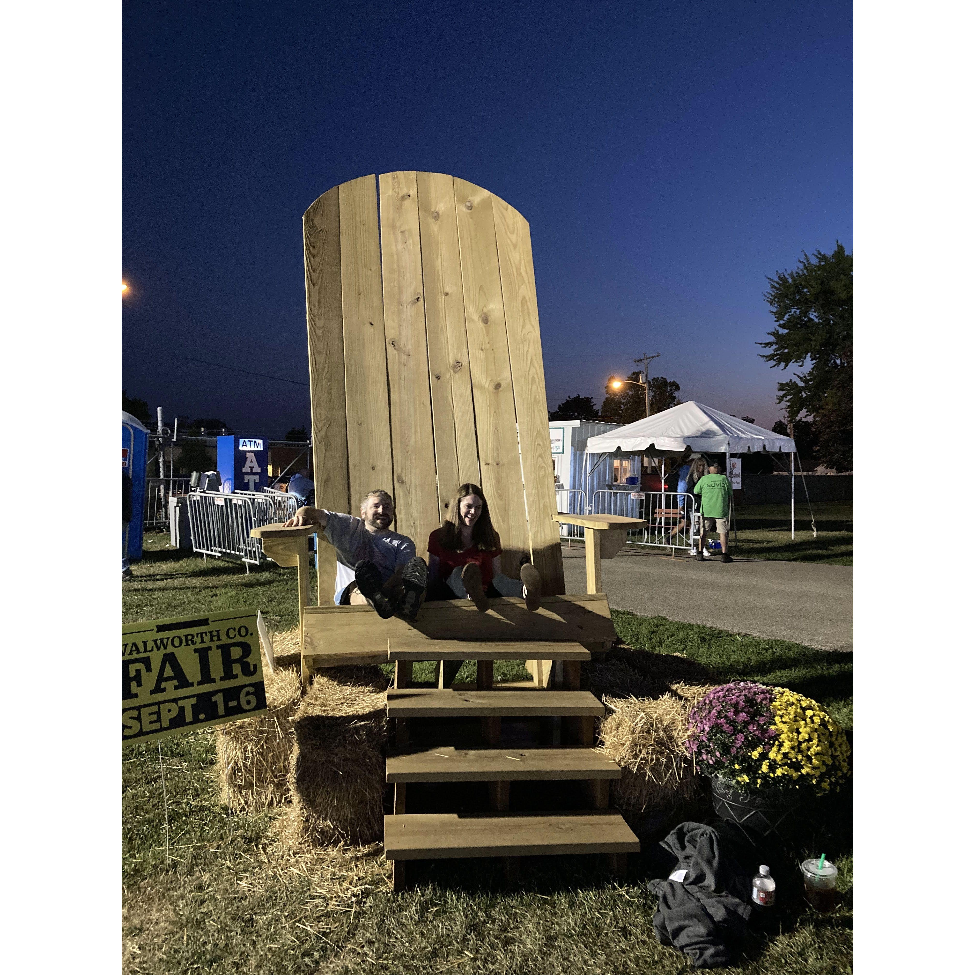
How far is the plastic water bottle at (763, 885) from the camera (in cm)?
212.3
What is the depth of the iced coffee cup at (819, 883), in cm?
215.4
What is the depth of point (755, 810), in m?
2.49
